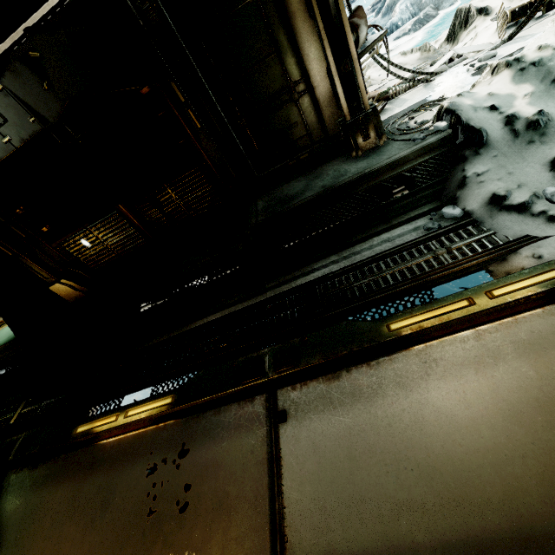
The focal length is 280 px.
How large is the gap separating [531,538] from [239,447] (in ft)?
5.75

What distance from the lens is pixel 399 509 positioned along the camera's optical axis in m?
1.56

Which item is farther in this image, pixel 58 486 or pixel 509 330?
pixel 58 486

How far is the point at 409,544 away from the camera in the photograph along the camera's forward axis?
4.76 feet

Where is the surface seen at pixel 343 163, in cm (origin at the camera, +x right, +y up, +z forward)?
(87, 150, 366)

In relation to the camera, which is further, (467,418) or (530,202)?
(530,202)

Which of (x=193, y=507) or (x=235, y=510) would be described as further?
(x=193, y=507)

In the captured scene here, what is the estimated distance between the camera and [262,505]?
1.88 m

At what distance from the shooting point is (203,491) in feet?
6.95

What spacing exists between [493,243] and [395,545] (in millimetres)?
2311

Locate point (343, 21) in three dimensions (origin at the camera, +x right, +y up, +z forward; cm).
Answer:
(69, 267, 289)

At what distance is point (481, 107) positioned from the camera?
9.41 ft

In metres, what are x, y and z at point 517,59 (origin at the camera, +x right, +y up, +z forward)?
(2.48, 2.25, 2.87)

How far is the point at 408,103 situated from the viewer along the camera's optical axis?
13.0ft

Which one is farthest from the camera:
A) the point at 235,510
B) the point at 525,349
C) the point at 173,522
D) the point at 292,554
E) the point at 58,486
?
the point at 58,486

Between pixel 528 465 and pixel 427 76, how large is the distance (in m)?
4.98

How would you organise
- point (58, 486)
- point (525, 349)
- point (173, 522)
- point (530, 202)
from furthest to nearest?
point (58, 486), point (530, 202), point (173, 522), point (525, 349)

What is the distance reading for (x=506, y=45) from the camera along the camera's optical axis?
12.4 feet

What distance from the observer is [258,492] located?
1.94 m

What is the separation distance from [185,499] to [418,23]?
1543 cm

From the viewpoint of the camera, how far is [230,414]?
2.46 meters

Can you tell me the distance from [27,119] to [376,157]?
435cm

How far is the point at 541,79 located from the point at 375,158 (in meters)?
1.60
